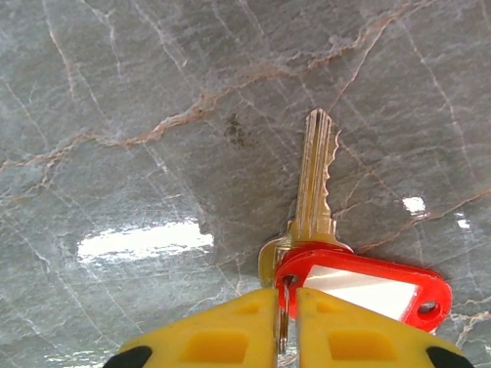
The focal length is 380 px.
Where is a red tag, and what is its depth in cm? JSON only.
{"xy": [408, 294], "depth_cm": 10.2}
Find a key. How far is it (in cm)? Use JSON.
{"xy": [313, 224], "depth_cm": 9.6}
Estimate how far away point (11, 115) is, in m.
0.086
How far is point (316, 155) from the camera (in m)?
0.090
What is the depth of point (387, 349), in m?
0.067
